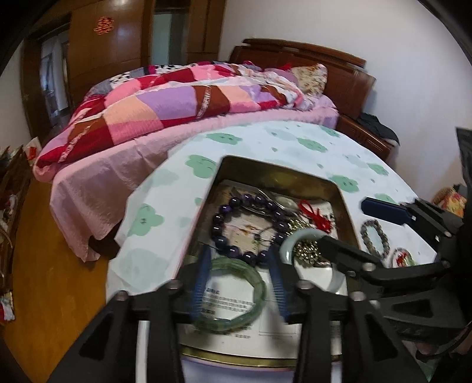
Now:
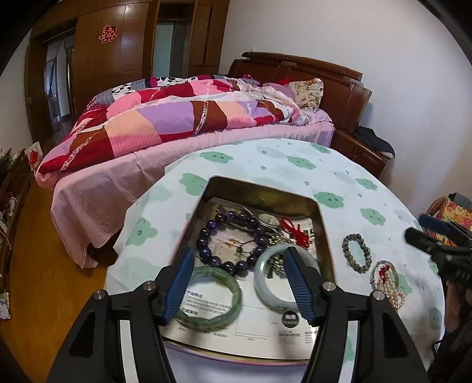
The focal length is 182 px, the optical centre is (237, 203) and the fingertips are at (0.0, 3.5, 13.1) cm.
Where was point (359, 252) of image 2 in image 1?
[377, 239]
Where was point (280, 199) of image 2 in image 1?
[297, 182]
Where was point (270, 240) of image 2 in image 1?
[289, 225]
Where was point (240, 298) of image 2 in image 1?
[264, 293]
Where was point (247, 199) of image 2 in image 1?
[261, 181]
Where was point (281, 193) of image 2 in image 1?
[299, 174]
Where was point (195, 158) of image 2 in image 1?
[201, 139]
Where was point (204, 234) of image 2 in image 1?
[217, 221]
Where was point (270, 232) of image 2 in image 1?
[290, 216]
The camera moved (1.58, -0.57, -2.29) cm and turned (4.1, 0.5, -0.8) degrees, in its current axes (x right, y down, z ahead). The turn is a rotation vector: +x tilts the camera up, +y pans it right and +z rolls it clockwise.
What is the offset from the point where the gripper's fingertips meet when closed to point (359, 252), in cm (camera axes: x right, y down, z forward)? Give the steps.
Same point in image 1: (377, 239)
Lens distortion: too large to triangulate
Estimated depth ≈ 22.1 cm
Right of the camera ≈ 18.2 cm
Down from the camera ≈ 7.4 cm
Offset = (right, down, depth) - fingertips = (18.2, 7.4, 22.1) - (0.0, 3.5, 13.1) = (18.2, 3.9, 9.0) cm
Would the fingertips close on that exact spot? no
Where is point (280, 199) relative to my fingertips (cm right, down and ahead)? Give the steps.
Same point in image 1: (297, 182)
Lens distortion: too large to triangulate
Estimated depth ≈ 23.8 cm
Right of the camera = (x - centre x) * depth / focal length = (280 - 237) * 23.8 / 182 = 5.6 cm
Down from the camera = (y - centre y) * depth / focal length = (199 - 203) * 23.8 / 182 = -0.5 cm
Offset = (right, down, depth) - fingertips = (5.6, -0.5, 23.8) - (0.0, 3.5, 13.1) = (5.6, -4.0, 10.7) cm
Would the fingertips close on that exact spot? no
